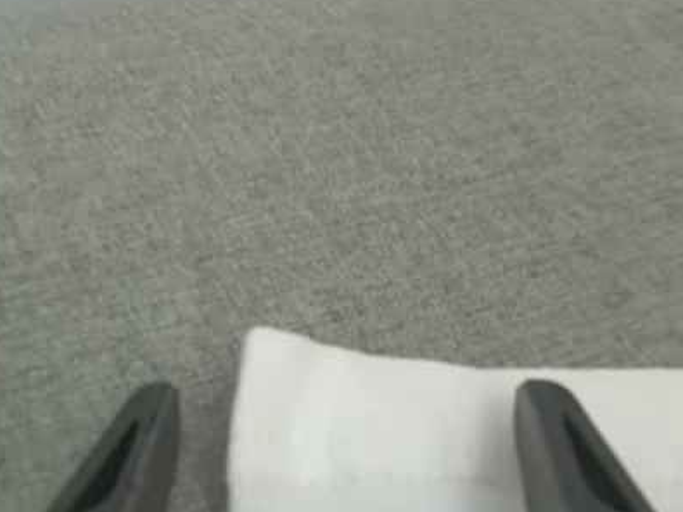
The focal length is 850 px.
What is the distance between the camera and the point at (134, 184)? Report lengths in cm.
12.5 centimeters
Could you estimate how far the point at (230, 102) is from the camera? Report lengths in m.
0.142 meters
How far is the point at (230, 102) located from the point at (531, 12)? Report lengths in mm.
71 millimeters
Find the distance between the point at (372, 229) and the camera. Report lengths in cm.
12.5 centimeters
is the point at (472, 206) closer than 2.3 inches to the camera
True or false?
false
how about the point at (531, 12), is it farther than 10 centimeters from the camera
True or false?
true
